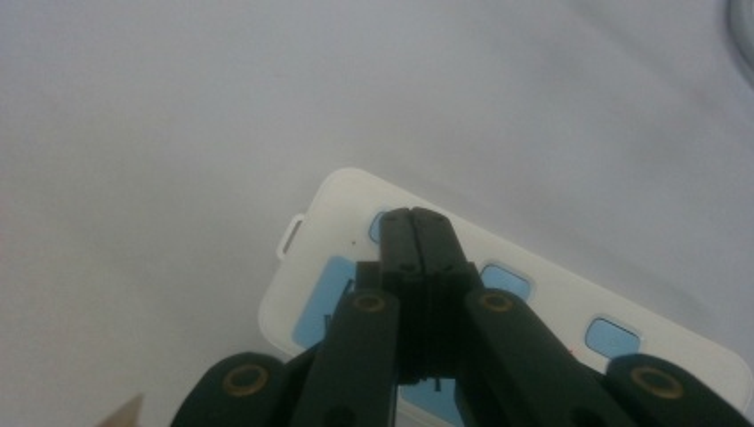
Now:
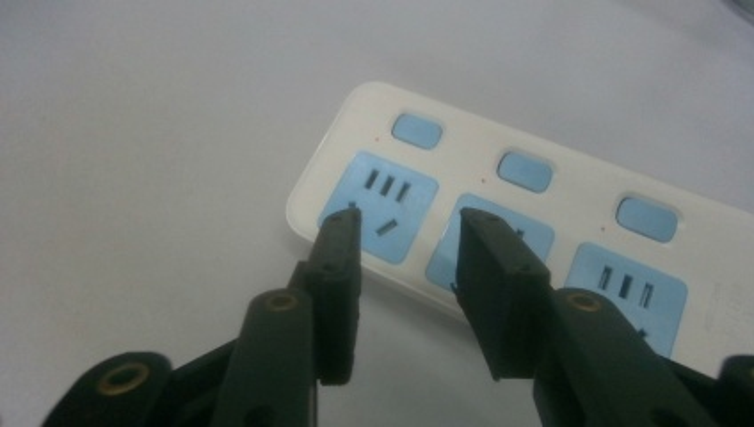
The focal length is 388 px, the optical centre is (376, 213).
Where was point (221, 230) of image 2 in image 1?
[187, 304]
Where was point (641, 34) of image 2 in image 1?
[639, 88]
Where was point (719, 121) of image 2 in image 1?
[696, 198]
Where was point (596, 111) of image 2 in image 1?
[581, 180]
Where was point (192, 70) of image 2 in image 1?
[131, 102]
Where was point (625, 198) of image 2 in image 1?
[596, 320]
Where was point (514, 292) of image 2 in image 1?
on the gripper
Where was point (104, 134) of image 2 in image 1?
[33, 184]
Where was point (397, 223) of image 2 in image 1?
hidden
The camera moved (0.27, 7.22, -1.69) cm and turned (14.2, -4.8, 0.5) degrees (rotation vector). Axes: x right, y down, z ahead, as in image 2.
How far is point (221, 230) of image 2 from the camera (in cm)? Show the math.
In image 1: (187, 304)
Lens distortion: small
With the camera's turn undone = (187, 304) rotated by (-14.2, 4.8, -0.5) degrees = (212, 410)
Disparity in y = 410 - 230 = 180 px
Pixels from centre = 410 - 213 = 197 px
Depth = (focal length × move down - pixels from centre × move ahead) / disparity = (388 × 7.22 - 197 × (-1.69)) / 180 = (2801.36 - (-332.93)) / 180 = 3134.29 / 180 = 17.4 cm
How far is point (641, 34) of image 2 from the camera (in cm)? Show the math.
In image 1: (639, 88)
Lens distortion: small
With the camera's turn undone = (639, 88) rotated by (-14.2, 4.8, -0.5) degrees = (674, 181)
Disparity in y = 181 - 34 = 147 px
Pixels from centre = 181 - 213 = -32 px
Depth = (focal length × move down - pixels from centre × move ahead) / disparity = (388 × 7.22 - (-32) × (-1.69)) / 147 = (2801.36 - 54.08) / 147 = 2747.28 / 147 = 18.7 cm
